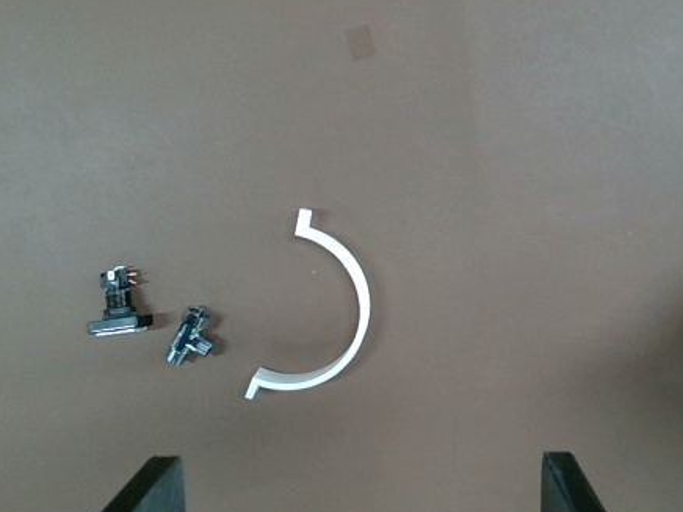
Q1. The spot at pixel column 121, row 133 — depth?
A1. Depth: 0.618 m.

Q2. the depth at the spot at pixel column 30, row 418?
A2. Maybe 0.674 m.

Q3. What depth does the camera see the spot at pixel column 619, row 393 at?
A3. 0.581 m.

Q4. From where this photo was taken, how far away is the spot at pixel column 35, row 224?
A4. Depth: 0.643 m.

